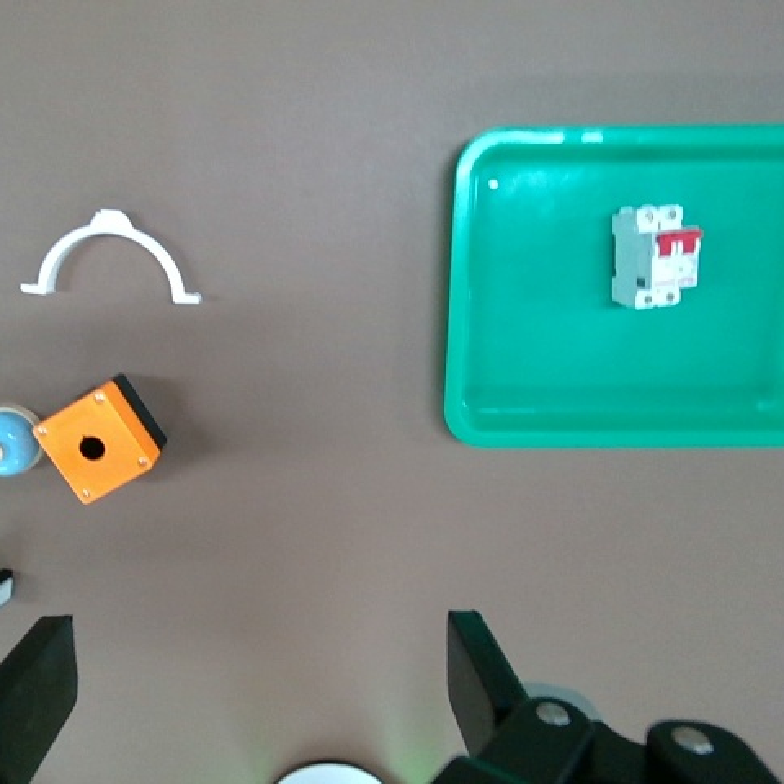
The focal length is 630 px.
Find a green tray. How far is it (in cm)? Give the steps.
Pixel: (554, 366)
Edge pixels: (632, 128), (632, 445)
Apparent size = 445 − 128 = 317 px
Physical size ≈ 26.4 cm
Depth = focal length × physical size ÷ apparent size = 630 × 26.4 ÷ 317 = 52.5 cm
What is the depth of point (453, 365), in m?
0.54
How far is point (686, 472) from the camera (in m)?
0.59
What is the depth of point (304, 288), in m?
0.55
